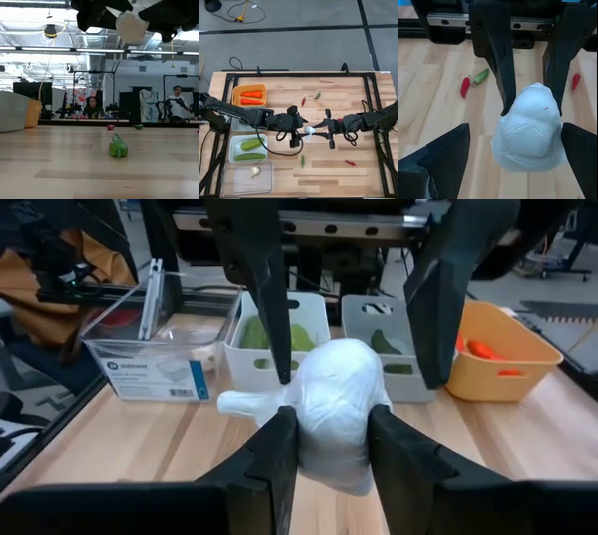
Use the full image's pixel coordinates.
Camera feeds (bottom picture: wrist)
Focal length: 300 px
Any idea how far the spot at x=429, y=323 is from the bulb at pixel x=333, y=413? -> 66 mm.
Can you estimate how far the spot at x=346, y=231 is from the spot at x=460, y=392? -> 371 mm.
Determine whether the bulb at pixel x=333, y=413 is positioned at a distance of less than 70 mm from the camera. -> No.
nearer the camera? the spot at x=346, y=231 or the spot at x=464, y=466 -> The spot at x=464, y=466.
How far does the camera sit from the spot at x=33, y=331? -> 935 mm.
